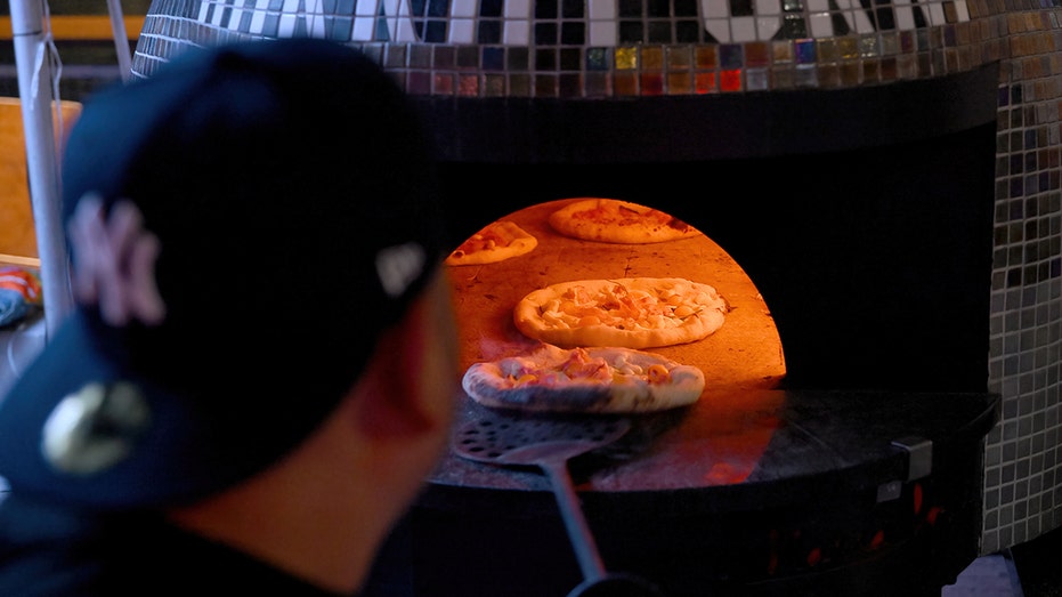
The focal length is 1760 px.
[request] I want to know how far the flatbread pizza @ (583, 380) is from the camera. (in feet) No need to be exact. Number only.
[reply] 7
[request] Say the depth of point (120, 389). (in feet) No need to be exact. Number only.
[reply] 4
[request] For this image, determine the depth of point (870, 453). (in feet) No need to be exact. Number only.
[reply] 6
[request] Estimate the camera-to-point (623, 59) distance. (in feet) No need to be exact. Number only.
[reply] 6
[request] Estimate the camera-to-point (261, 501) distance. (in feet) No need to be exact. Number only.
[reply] 4
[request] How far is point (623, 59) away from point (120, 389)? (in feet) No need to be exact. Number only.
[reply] 3
